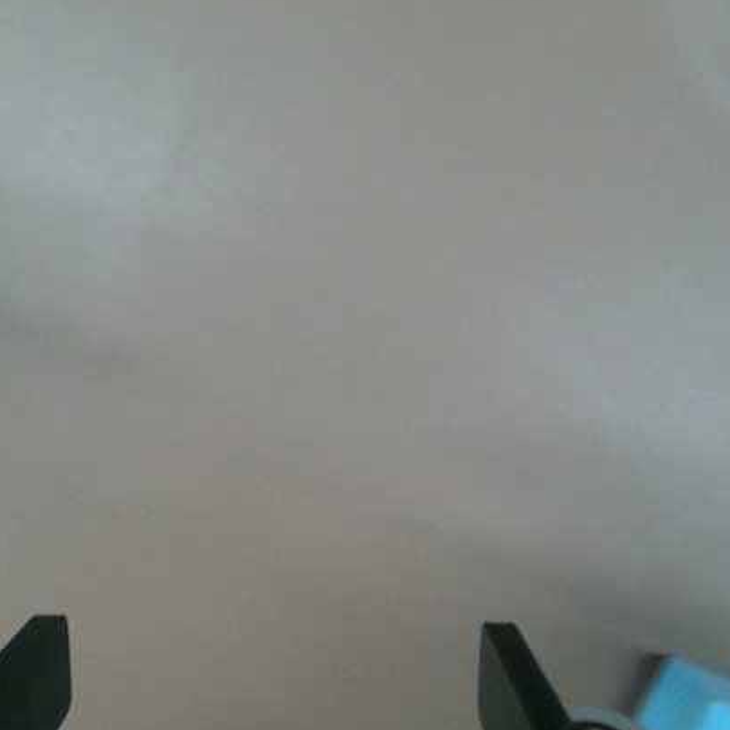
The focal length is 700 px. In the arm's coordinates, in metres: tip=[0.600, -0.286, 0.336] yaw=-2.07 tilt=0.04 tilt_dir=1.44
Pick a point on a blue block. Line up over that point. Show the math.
Blue block: at (696, 712)
Where the gripper would land: (321, 437)
Offset right in the image ~ 0.245 m
Offset up in the image ~ -0.180 m
Image right, in the arm's axes = (cos(yaw), sin(yaw)) = (cos(-2.07), sin(-2.07)) = (-0.479, -0.878)
Image up, in the arm's axes = (-sin(yaw), cos(yaw)) = (0.878, -0.479)
Move = offset right * image right + offset up * image up = 0.245 * (-0.479, -0.878) + (-0.180) * (0.878, -0.479) = (-0.275, -0.129) m
Goal = tip + move = (0.600, -0.286) + (-0.275, -0.129) = (0.325, -0.415) m
Distance to move = sqrt((-0.275)**2 + (-0.129)**2) = 0.304 m
Lined up to begin with (within 0.02 m)? 0.304 >= 0.02, so no
